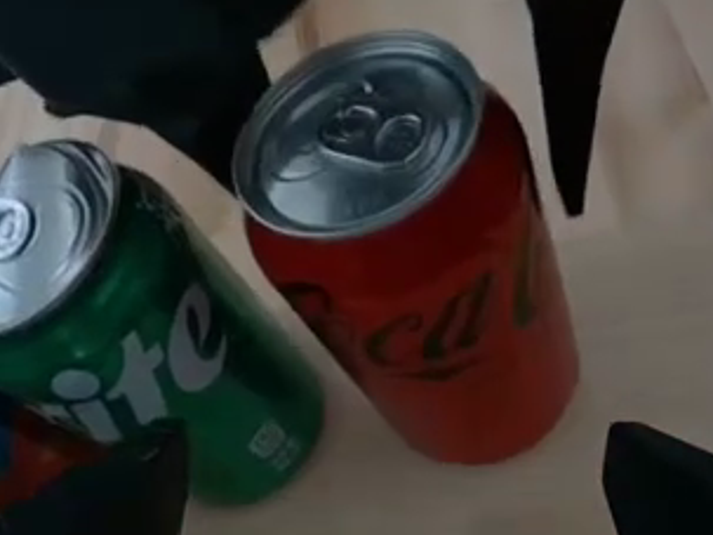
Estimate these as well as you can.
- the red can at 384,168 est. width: 6.1 cm
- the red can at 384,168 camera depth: 15.6 cm
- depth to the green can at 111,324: 17.2 cm
